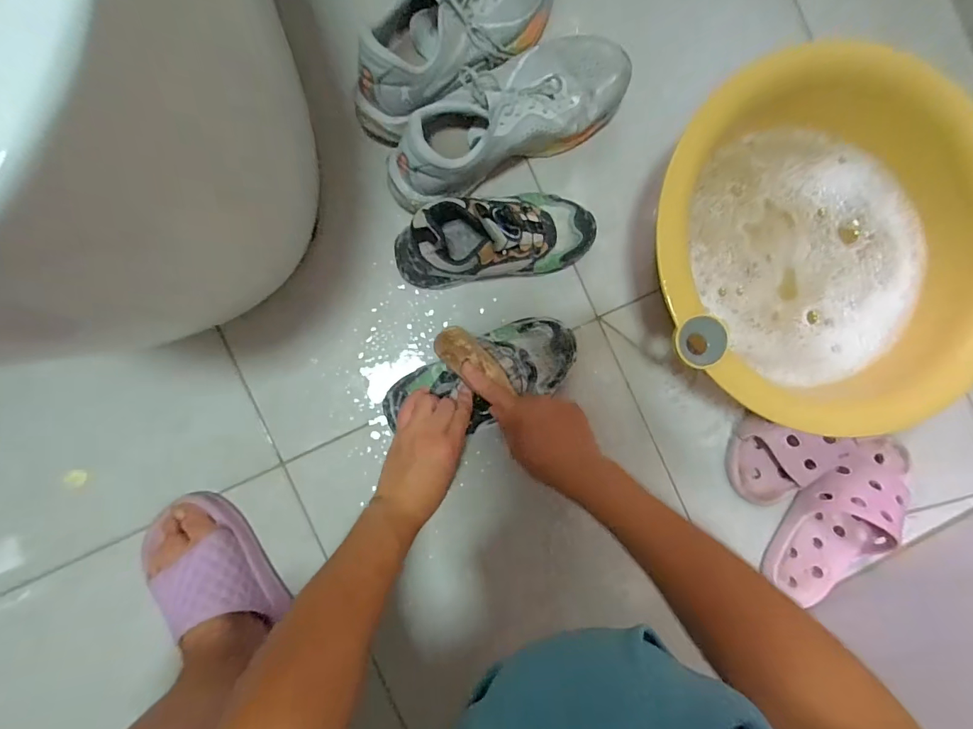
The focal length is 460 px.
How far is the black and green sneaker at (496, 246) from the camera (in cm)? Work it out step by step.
Edges: (394, 250), (595, 222)
True size across the view ≈ 22.0 cm
Size in the image = √((595 - 394)² + (250 - 222)²) = 203 px
Depth = focal length · true size / size in the image = 460 · 22.0 / 203 = 49.9 cm
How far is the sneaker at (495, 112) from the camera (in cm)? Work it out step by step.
Edges: (388, 180), (630, 60)
True size across the view ≈ 29.3 cm
Size in the image = √((630 - 388)² + (180 - 60)²) = 270 px
Depth = focal length · true size / size in the image = 460 · 29.3 / 270 = 49.9 cm
